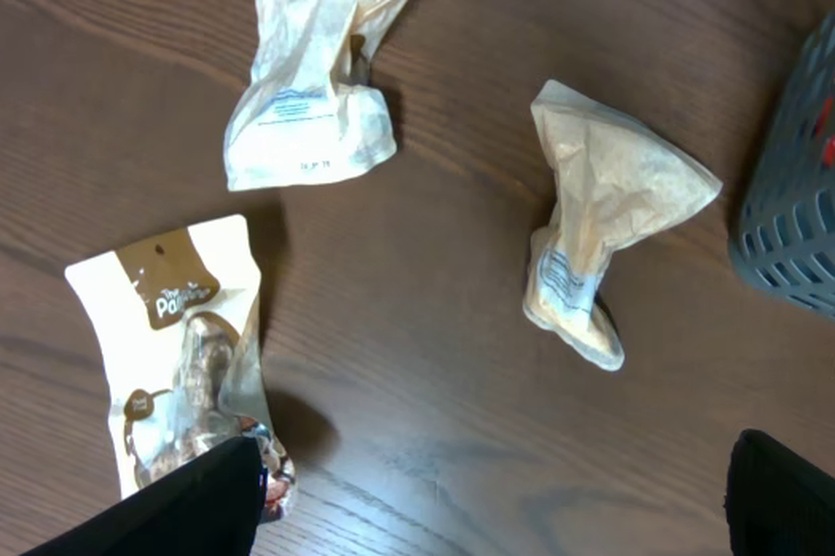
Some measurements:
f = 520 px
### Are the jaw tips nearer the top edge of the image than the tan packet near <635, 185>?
No.

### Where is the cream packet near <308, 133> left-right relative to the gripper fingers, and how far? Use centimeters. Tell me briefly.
10.8 centimetres to the left.

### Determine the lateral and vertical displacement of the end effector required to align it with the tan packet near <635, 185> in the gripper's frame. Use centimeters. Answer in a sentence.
Go 12.4 centimetres to the right and 2.8 centimetres down.

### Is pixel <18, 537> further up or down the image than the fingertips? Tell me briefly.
Pixel <18, 537> is further down in the image.

